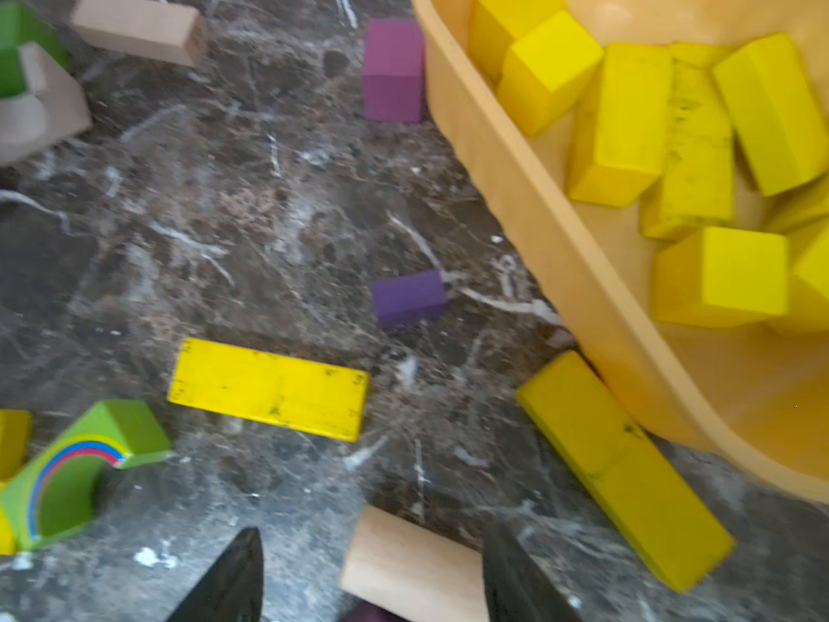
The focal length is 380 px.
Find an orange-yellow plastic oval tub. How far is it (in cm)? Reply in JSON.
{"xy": [798, 408], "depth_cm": 15.2}
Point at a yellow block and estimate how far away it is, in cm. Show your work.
Position in the image: (679, 538)
Edges: (593, 497), (655, 446)
Size in pixels = √((655 − 593)² + (497 − 446)²) = 80 px
Physical size ≈ 3.2 cm
Depth = focal length × physical size / size in pixels = 380 × 3.2 / 80 = 15.2 cm
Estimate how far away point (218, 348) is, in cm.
17.7
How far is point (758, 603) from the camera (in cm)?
15.5
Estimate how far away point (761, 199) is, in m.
0.178
